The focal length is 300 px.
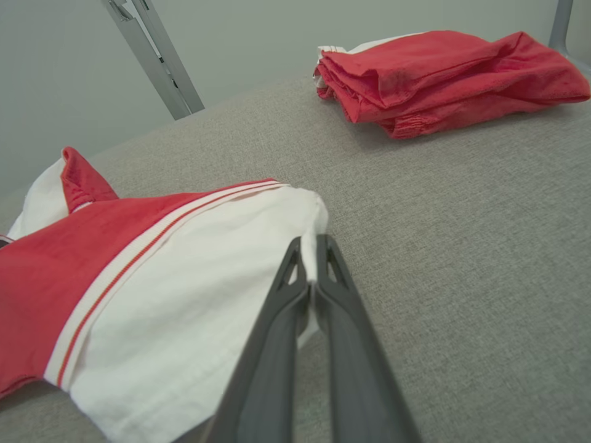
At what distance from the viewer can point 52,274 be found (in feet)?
0.521

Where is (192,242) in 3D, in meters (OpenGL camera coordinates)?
(-0.050, -0.011, -0.150)

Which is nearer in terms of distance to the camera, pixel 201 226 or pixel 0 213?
pixel 201 226

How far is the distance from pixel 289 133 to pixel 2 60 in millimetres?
638

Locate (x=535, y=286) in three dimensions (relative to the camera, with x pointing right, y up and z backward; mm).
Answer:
(112, -30, -137)

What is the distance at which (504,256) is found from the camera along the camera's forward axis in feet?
0.491

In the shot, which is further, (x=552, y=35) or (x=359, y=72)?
(x=552, y=35)

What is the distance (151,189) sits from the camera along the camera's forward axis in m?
0.267

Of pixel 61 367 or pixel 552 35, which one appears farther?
pixel 552 35

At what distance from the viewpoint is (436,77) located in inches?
7.50

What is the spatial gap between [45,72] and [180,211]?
643 millimetres

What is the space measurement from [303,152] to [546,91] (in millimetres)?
173

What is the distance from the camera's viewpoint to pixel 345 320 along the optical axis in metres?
0.070

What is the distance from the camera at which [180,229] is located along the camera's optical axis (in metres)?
0.160

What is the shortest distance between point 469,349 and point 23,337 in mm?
215

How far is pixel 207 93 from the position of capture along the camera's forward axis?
0.681 meters

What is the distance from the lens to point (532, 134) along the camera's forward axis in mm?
200
